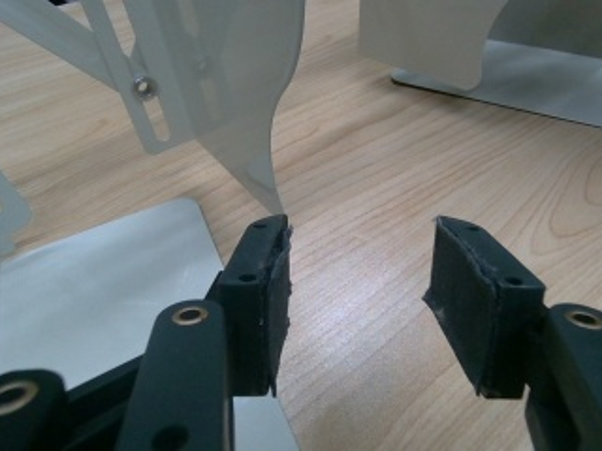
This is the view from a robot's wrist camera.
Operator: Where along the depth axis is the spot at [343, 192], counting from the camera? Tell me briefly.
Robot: 0.195 m.
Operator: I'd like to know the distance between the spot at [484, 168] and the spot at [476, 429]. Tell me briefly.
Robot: They're about 0.127 m apart.
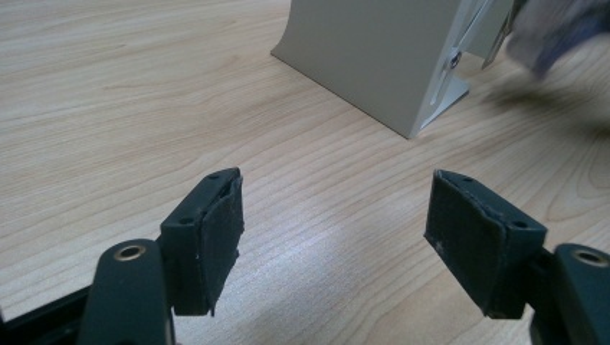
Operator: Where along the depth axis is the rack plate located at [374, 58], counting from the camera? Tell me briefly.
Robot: 0.192 m.
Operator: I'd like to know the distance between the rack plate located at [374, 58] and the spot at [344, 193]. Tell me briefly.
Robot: They're about 0.089 m apart.
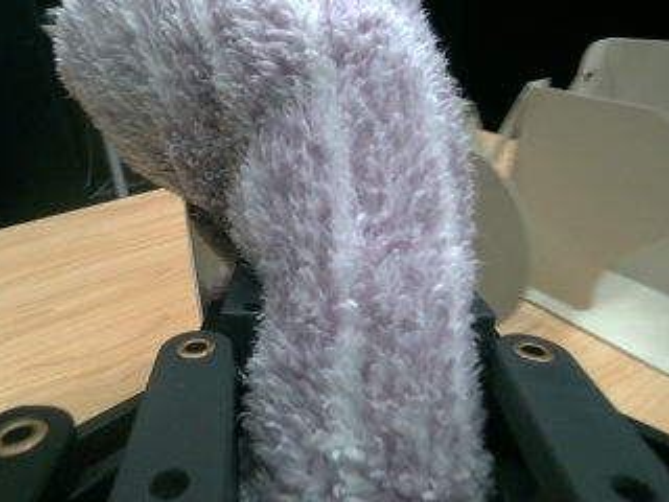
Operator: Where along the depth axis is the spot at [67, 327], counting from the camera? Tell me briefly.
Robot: 0.315 m.
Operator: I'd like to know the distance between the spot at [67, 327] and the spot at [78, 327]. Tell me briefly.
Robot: They're about 0.008 m apart.
